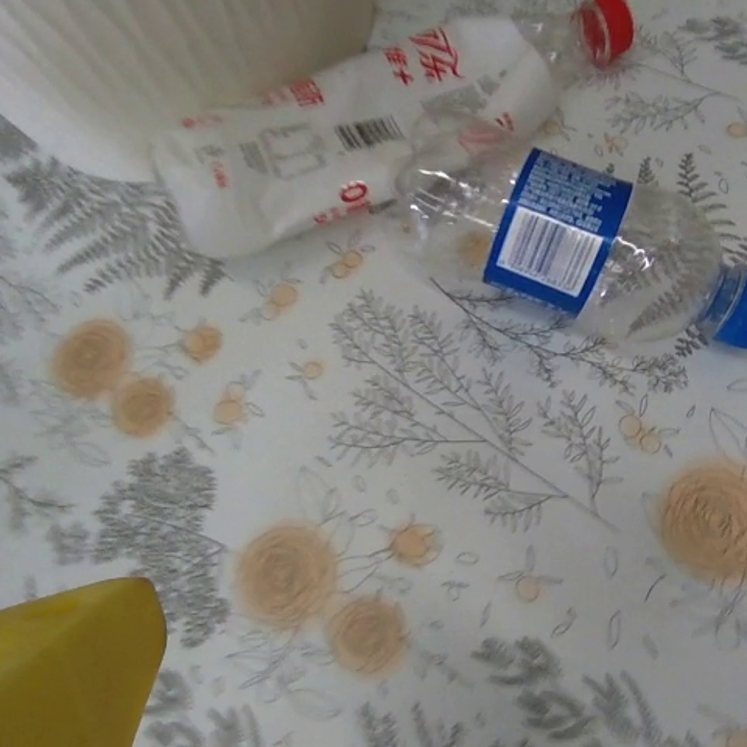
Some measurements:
> If the bottle located at [617, 252] were pushed to the left in the image, would it end up nearer the photo's centre?
yes
> Nudging the bottle located at [617, 252] sideways with fingers on its left side in the camera's view: away from the gripper or toward the gripper?
away from the gripper
